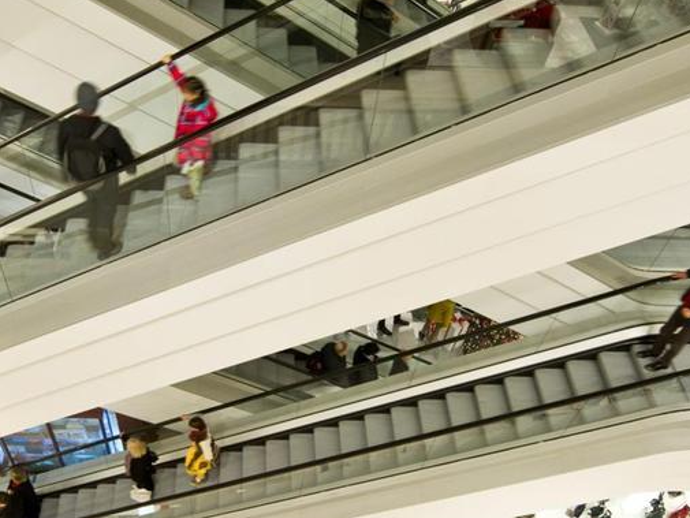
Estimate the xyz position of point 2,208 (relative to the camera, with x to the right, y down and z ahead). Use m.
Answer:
(-3.02, -0.44, 6.78)

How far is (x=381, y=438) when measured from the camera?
7.90m

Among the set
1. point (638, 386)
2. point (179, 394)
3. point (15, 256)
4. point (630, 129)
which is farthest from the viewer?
point (179, 394)

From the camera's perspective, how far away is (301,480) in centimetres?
767

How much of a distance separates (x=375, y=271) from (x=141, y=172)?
5.68ft

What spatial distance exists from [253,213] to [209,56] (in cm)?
147

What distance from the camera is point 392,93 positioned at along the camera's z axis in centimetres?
509

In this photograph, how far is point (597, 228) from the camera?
5.34 metres

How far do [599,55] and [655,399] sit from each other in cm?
334

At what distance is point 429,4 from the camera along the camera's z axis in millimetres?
6839

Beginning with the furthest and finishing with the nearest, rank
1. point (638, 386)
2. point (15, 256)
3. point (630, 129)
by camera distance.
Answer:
point (638, 386) > point (15, 256) > point (630, 129)

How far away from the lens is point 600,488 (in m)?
7.35

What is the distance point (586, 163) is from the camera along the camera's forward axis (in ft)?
16.1

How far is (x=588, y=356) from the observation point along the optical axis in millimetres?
7807

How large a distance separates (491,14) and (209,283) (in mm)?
2402

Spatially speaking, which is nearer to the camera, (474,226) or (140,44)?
(474,226)

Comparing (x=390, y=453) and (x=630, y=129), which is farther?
(x=390, y=453)

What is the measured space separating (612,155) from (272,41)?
8.79ft

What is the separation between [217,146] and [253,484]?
3941 mm

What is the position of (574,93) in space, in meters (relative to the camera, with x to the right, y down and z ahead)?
(1.29, -0.94, 4.83)

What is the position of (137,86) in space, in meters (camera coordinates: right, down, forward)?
(-1.51, -1.23, 5.68)

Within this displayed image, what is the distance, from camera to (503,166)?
4795 mm
